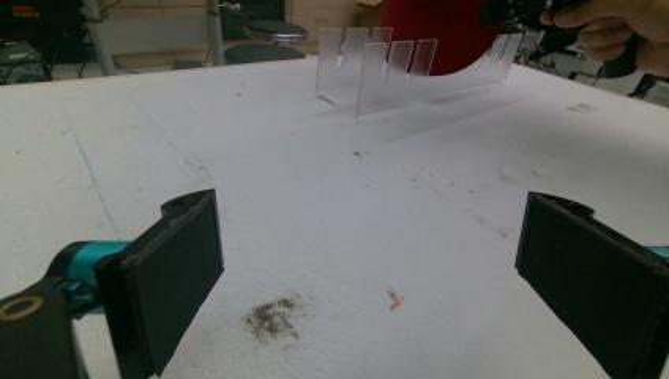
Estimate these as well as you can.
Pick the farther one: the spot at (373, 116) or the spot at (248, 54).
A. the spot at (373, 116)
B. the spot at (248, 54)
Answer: B.
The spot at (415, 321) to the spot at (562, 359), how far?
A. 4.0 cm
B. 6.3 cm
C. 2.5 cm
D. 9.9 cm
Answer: B.
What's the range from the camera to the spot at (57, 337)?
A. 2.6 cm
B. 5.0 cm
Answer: B.
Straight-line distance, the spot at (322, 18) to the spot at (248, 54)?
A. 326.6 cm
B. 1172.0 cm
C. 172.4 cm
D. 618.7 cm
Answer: C.
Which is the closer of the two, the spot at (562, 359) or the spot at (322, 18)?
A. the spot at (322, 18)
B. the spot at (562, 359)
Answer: B.
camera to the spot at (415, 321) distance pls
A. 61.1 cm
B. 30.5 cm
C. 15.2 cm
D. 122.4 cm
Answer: C.
